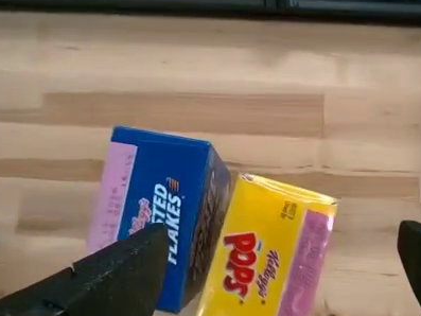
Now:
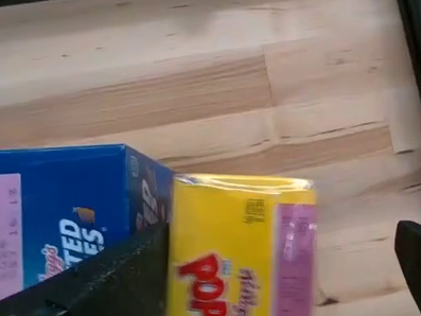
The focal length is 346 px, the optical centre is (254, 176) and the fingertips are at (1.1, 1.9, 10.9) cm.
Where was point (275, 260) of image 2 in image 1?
[295, 250]
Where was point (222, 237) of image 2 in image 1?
[261, 223]
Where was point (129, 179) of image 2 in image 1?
[207, 167]
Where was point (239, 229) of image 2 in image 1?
[274, 220]
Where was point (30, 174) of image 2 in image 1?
[143, 148]
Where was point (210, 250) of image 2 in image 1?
[251, 230]
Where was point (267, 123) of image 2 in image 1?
[314, 151]
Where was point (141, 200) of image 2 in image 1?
[209, 186]
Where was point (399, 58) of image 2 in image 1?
out of view
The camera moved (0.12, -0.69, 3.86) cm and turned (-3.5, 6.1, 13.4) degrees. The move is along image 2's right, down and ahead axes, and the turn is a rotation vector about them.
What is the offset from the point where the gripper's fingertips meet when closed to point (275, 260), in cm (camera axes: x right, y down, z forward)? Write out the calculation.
In image 1: (295, 250)
Lens distortion: small
Corrected for the turn = (295, 250) rotated by (3.5, -6.1, -13.4) degrees = (271, 221)
Shift in y = 221 - 260 = -39 px
Pixels from centre = 221 - 176 = 45 px
Depth = (focal length · move down - pixels from centre · move ahead) / shift = (346 · (-0.69) - 45 · 3.86) / (-39) = (-238.74 - 173.7) / (-39) = -412.44 / (-39) = 10.6 cm
Right of the camera = (x - centre x) · depth / focal length = (275 - 254) · 10.6 / 346 = 0.6 cm
Down from the camera = (y - centre y) · depth / focal length = (260 - 176) · 10.6 / 346 = 2.6 cm
Offset = (right, down, depth) - fingertips = (0.6, 2.6, 10.6) - (1.1, 1.9, 10.9) = (-0.5, 0.7, -0.3) cm
Between the fingers? yes
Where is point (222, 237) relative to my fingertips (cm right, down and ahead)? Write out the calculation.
In image 1: (261, 223)
Lens distortion: small
Corrected for the turn = (261, 223) rotated by (3.5, -6.1, -13.4) degrees = (233, 203)
Shift in y = 203 - 237 = -34 px
Pixels from centre = 203 - 176 = 27 px
Depth = (focal length · move down - pixels from centre · move ahead) / shift = (346 · (-0.69) - 27 · 3.86) / (-34) = (-238.74 - 104.22) / (-34) = -342.96 / (-34) = 10.1 cm
Right of the camera = (x - centre x) · depth / focal length = (222 - 254) · 10.1 / 346 = -0.9 cm
Down from the camera = (y - centre y) · depth / focal length = (237 - 176) · 10.1 / 346 = 1.8 cm
Offset = (right, down, depth) - fingertips = (-0.9, 1.8, 10.1) - (1.1, 1.9, 10.9) = (-2.0, -0.1, -0.8) cm
Between the fingers? yes
